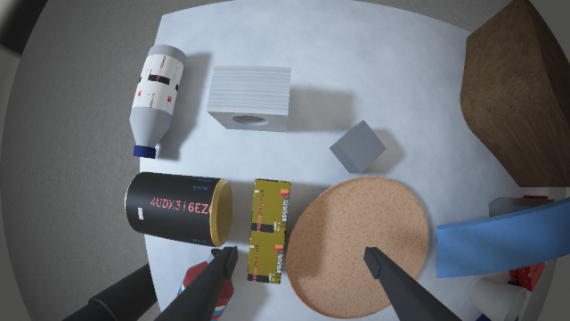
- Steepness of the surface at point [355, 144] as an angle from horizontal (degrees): 0
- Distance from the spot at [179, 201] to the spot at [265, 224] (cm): 9
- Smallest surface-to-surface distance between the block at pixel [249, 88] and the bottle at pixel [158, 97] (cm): 7
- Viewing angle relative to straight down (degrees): 5
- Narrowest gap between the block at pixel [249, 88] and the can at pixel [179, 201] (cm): 6
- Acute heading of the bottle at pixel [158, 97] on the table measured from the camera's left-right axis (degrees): 84
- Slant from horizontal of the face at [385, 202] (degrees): 5
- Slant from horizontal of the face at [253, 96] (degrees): 0
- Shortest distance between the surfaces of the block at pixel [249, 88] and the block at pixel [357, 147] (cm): 6
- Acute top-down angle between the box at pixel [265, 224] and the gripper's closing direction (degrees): 86
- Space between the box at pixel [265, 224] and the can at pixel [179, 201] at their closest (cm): 3
